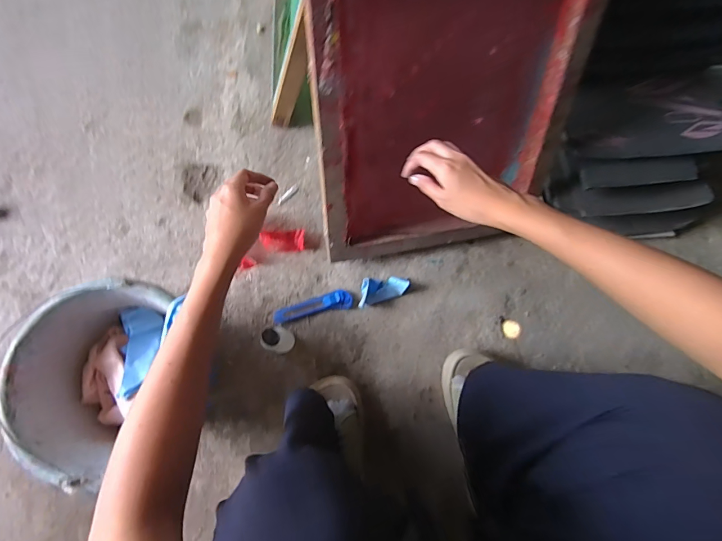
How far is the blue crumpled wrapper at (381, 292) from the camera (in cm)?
63.6
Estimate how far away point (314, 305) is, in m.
0.635
